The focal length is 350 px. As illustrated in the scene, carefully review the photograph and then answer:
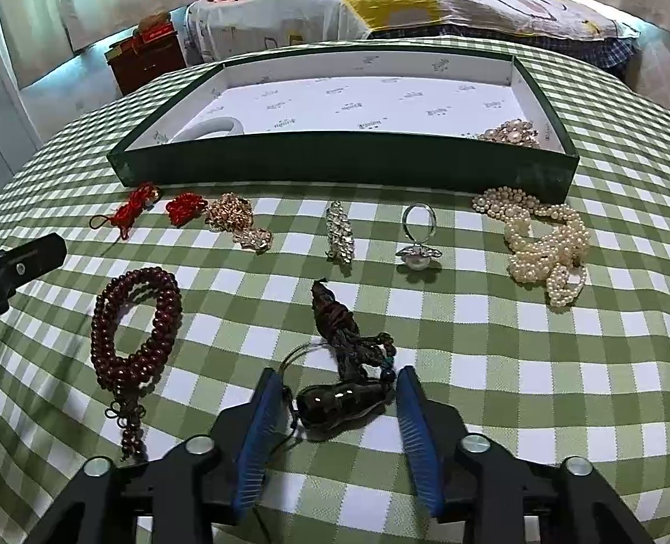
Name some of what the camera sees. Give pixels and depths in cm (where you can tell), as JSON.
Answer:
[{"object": "brooch", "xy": [339, 238], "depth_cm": 17.0}, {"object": "green tray", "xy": [350, 164], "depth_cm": 19.8}, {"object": "ring", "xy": [419, 241]}, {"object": "gold chain", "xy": [239, 222]}, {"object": "black gourd pendant", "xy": [332, 399], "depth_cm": 11.1}]

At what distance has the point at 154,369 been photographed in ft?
0.46

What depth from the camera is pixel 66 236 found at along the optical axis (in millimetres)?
231

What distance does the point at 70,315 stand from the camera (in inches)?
6.77

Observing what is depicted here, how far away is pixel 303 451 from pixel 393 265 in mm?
92

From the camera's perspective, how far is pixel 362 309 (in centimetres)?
14.9

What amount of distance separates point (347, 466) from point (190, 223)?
169 mm

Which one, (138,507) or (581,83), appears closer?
(138,507)

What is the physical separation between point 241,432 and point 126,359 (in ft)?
0.31

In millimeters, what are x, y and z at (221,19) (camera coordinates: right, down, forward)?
(-489, -1096, 1189)

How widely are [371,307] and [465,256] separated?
5.3cm

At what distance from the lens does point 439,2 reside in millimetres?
568

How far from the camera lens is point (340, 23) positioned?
55.0 cm

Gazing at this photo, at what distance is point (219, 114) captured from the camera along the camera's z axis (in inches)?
12.58

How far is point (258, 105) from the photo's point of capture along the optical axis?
316 mm

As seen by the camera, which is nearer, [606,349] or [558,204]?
[606,349]

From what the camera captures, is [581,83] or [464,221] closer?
[464,221]

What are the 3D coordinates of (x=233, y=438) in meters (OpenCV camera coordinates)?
(-0.026, 0.042, 0.081)
